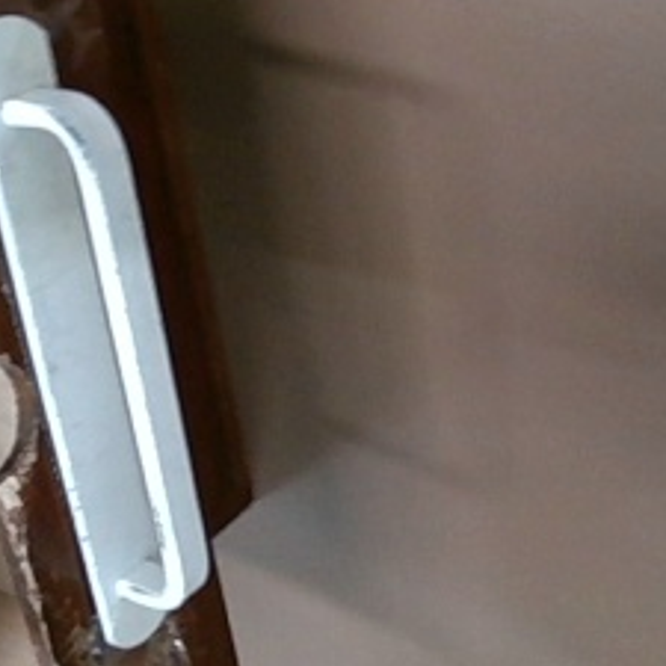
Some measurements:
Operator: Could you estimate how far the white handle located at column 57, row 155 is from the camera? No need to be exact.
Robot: Depth: 34 centimeters.
